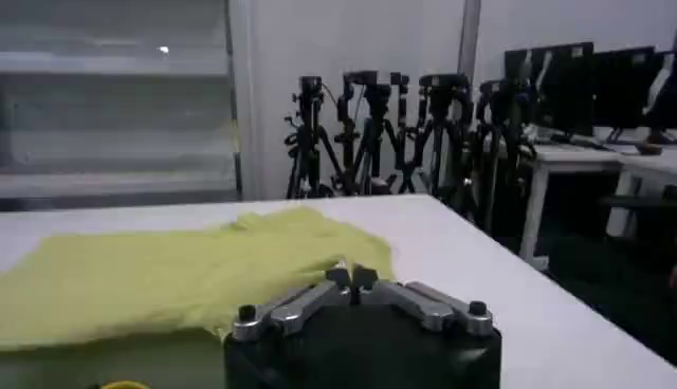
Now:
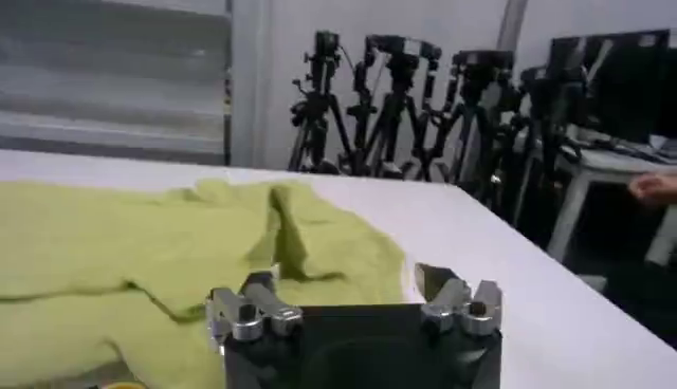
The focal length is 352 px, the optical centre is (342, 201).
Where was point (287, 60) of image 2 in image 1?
[275, 98]
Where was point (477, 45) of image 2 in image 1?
[439, 66]
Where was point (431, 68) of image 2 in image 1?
[401, 92]
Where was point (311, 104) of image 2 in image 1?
[303, 136]
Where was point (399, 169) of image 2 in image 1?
[385, 182]
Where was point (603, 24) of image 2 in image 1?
[546, 35]
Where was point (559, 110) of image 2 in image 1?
[514, 116]
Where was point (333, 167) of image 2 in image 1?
[328, 188]
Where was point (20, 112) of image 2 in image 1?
[56, 174]
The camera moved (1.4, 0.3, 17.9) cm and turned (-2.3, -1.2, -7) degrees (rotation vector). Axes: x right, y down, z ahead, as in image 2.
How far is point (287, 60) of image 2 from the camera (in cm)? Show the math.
Match in image 1: (275, 98)
Lens distortion: small
With the camera's turn undone = (275, 98) rotated by (2.3, 1.2, 7) degrees = (296, 76)
Shift in y = 76 - 60 = 16 px
Pixels from centre = 76 - 201 = -125 px
Depth = (focal length * move down - pixels from centre * move ahead) / shift = (352 * 0.3 - (-125) * 17.9) / 16 = (105.6 - (-2237.5)) / 16 = 2343.1 / 16 = 146.4 cm
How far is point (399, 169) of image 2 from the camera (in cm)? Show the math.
Match in image 1: (385, 182)
Lens distortion: small
With the camera's turn undone = (385, 182) rotated by (2.3, 1.2, 7) degrees = (395, 174)
Shift in y = 174 - 169 = 5 px, too small to triangulate
Depth by eye ~ 131.2 cm
